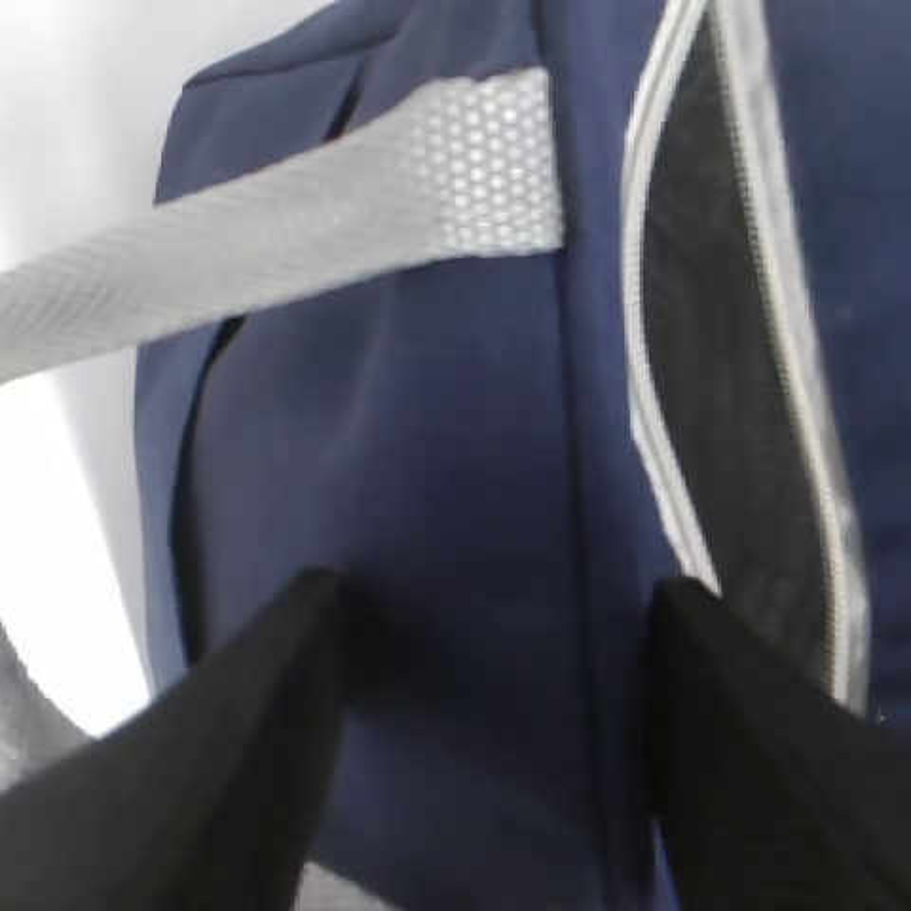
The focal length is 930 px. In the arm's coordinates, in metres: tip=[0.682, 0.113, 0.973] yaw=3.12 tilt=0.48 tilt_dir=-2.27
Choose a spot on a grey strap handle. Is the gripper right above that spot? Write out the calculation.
Grey strap handle: at (450, 179)
Spot straight below the gripper: (507, 700)
Gap right in the picture ≈ -0.012 m
Gap up in the picture ≈ 0.062 m
Picture right, in the arm's axes = (cos(yaw), sin(yaw)) = (cos(3.12), sin(3.12)) = (-1.000, 0.022)
Picture up, in the arm's axes = (-sin(yaw), cos(yaw)) = (-0.022, -1.000)
Move = gap right * picture right + gap up * picture up = -0.012 * (-1.000, 0.022) + 0.062 * (-0.022, -1.000) = (0.011, -0.062) m
Target = tip + move = (0.682, 0.113) + (0.011, -0.062) = (0.693, 0.051) m
Distance to move = sqrt(0.011^2 + (-0.062)^2) = 0.063 m
Lined up (within 0.02 m)? 0.063 >= 0.02, so no
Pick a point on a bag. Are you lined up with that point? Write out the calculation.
Bag: at (558, 388)
Spot straight below the gripper: (507, 700)
Gap right in the picture ≈ -0.001 m
Gap up in the picture ≈ 0.039 m
Picture right, in the arm's axes = (cos(yaw), sin(yaw)) = (cos(3.12), sin(3.12)) = (-1.000, 0.022)
Picture up, in the arm's axes = (-sin(yaw), cos(yaw)) = (-0.022, -1.000)
Move = gap right * picture right + gap up * picture up = -0.001 * (-1.000, 0.022) + 0.039 * (-0.022, -1.000) = (0.000, -0.039) m
Target = tip + move = (0.682, 0.113) + (0.000, -0.039) = (0.682, 0.074) m
Distance to move = sqrt(0.000^2 + (-0.039)^2) = 0.039 m
Lined up (within 0.02 m)? 0.039 >= 0.02, so no
